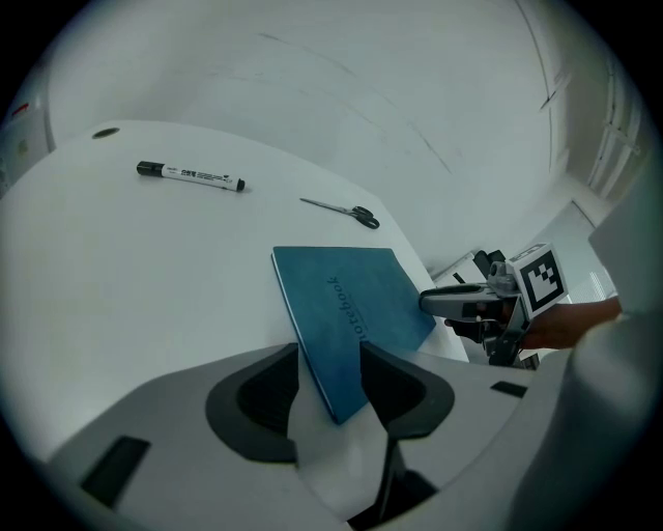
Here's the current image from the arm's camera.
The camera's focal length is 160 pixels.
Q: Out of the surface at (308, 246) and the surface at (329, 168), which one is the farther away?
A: the surface at (329, 168)
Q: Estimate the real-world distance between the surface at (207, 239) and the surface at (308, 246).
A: 10.7 cm
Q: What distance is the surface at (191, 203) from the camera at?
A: 12.9 cm
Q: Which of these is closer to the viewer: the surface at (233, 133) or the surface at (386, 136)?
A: the surface at (233, 133)
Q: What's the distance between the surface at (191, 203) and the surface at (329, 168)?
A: 59.4 cm
